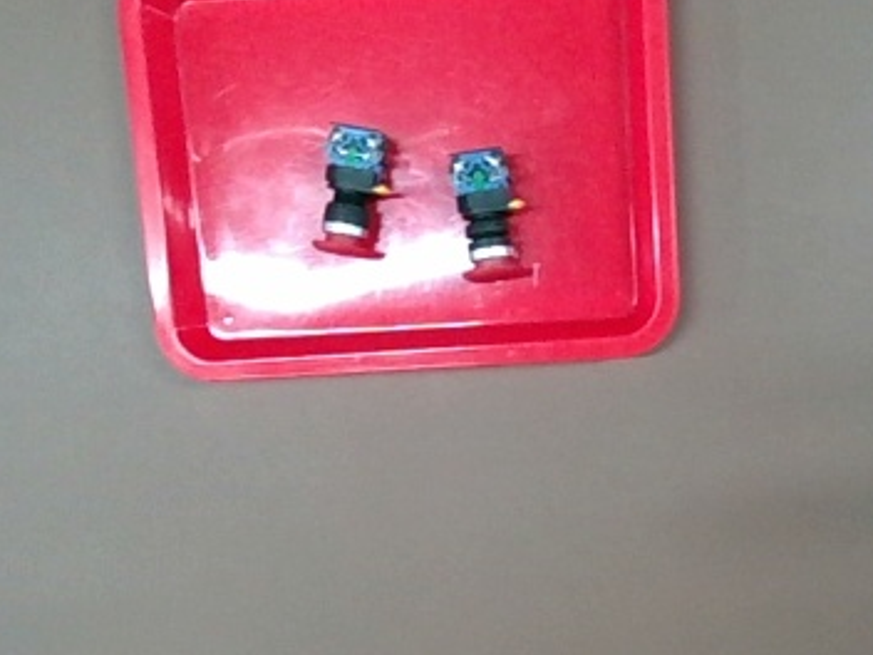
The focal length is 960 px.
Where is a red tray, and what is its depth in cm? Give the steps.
Pixel: (512, 33)
Opposite edges: (138, 172), (672, 128)
Span in the image = √((672 - 138)² + (172 - 128)²) = 536 px
True span ≈ 33.5 cm
Depth = focal length × true span / span in the image = 960 × 33.5 / 536 = 60.0 cm
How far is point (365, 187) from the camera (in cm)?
59.5
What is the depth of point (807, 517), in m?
0.644
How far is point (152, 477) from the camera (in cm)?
65.6
